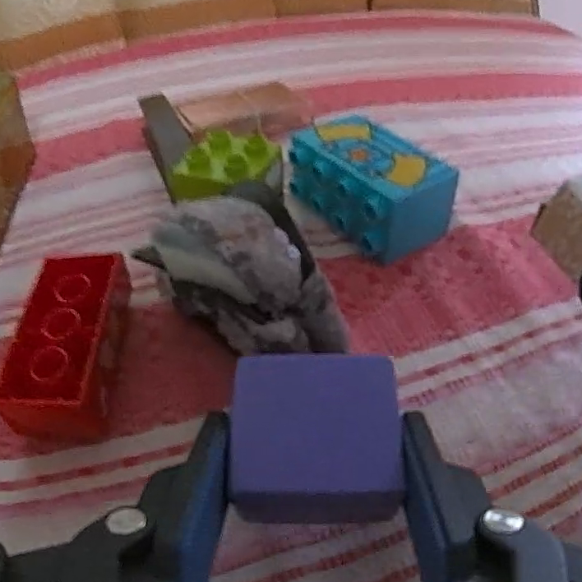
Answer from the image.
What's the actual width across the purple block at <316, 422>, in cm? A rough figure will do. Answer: 4 centimeters
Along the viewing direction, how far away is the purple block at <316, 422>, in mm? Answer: 110 millimeters
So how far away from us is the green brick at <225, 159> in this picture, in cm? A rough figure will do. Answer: 18 centimeters
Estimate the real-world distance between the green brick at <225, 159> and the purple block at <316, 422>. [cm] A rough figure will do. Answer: 11 centimeters
